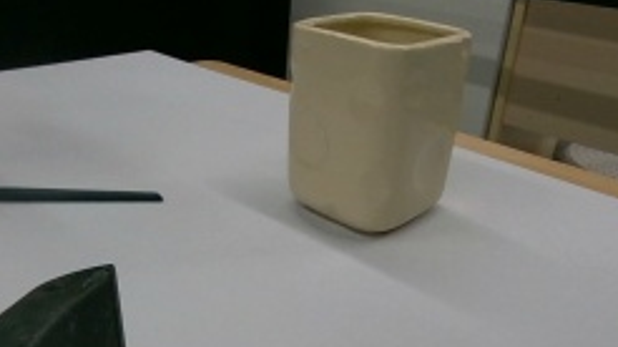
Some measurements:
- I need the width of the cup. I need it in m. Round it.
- The cup is approximately 0.09 m in width.
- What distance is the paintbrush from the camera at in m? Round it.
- Seen from the camera, the paintbrush lies at a depth of 0.33 m.
